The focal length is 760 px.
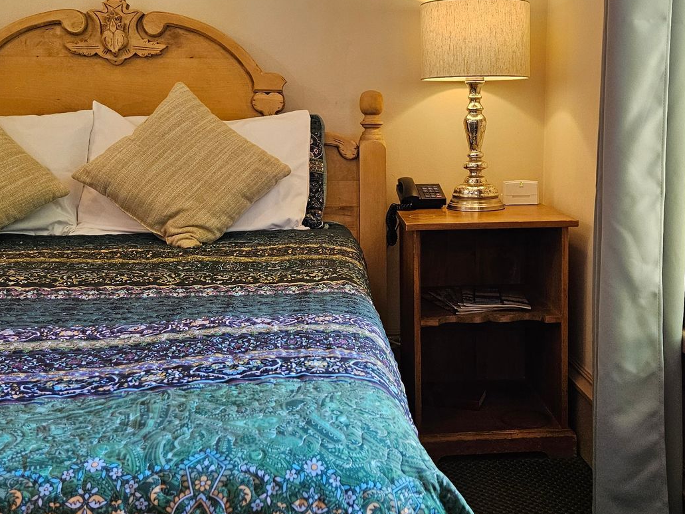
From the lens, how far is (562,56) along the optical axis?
8.53 ft

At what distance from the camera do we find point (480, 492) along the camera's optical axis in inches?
87.0

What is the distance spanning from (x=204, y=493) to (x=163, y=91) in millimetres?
2108

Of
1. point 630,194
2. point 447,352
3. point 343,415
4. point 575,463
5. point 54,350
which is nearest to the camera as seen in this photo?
point 343,415

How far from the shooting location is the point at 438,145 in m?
2.88

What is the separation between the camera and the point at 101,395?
112cm

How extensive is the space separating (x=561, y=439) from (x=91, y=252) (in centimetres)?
150

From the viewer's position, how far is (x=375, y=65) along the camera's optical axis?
2813 millimetres

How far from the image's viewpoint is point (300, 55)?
2.81 metres

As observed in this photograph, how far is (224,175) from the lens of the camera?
2.34 metres

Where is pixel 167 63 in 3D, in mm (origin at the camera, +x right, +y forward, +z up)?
(-629, 2757, 702)

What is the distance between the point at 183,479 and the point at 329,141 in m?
1.96

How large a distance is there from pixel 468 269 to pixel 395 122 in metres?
0.62

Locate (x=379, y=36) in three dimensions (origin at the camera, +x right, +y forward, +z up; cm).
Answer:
(14, 280, 83)

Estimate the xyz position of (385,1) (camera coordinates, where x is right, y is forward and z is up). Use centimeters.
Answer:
(16, 277, 96)

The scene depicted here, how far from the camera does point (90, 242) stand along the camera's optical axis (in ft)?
7.50

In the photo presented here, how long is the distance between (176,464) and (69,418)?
195 mm

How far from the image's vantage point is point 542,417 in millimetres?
2509

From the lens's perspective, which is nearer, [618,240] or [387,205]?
[618,240]

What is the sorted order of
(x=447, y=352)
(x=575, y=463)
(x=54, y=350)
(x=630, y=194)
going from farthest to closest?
(x=447, y=352)
(x=575, y=463)
(x=630, y=194)
(x=54, y=350)

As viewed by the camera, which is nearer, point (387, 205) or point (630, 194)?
point (630, 194)

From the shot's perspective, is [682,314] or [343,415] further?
[682,314]

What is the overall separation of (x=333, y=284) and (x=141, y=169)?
2.88ft
